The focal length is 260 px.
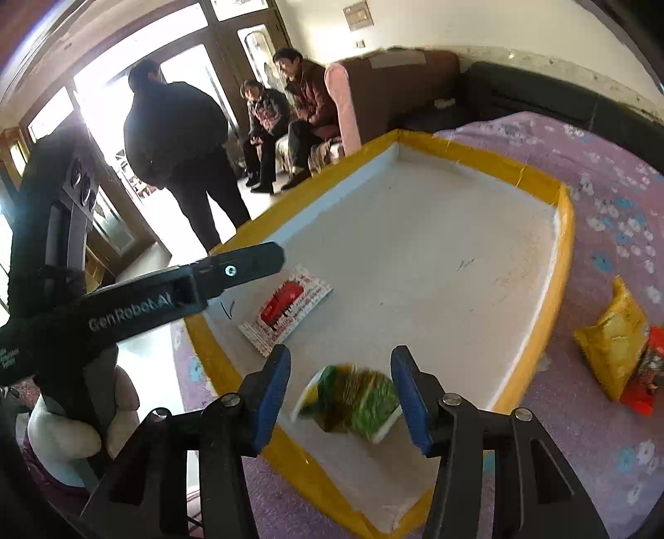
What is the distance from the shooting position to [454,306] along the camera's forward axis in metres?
0.17

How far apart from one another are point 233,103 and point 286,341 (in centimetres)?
307.2

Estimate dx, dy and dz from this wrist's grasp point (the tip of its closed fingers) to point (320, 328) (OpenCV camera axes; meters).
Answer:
(-0.014, -0.006, 0.048)

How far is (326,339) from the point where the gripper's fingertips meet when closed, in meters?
0.04

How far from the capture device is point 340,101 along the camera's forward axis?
105.5 centimetres

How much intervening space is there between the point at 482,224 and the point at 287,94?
6.851ft

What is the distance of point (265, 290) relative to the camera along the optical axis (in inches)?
8.12

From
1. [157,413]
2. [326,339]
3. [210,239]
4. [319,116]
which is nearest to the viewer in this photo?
[157,413]

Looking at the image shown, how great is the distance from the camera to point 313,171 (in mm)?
1686

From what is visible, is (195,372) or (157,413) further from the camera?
(195,372)

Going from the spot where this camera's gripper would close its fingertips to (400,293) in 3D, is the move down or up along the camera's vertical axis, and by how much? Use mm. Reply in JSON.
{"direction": "up", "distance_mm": 31}

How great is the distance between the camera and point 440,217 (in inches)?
8.67

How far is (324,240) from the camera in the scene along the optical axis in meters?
0.23

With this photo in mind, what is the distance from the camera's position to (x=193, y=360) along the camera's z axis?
0.18 metres

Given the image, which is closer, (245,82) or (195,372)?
(195,372)

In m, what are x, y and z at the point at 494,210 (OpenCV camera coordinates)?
(0.153, -0.073, 0.210)

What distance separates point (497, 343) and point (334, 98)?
1375mm

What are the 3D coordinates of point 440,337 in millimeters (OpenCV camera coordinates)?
(66, 34, 154)

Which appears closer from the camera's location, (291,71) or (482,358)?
(482,358)

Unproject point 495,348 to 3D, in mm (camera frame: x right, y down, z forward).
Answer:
(101, 41, 138)

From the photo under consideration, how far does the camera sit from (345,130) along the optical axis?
120.1 centimetres

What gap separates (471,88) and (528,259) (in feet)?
5.20

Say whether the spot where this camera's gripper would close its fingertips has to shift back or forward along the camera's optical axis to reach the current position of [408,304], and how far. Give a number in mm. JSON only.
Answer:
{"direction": "forward", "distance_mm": 46}

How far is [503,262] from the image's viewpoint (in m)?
0.18

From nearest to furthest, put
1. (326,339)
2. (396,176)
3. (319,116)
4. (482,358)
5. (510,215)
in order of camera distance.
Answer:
(482,358) → (326,339) → (510,215) → (396,176) → (319,116)

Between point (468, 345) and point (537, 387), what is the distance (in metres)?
0.06

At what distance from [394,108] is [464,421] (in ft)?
4.81
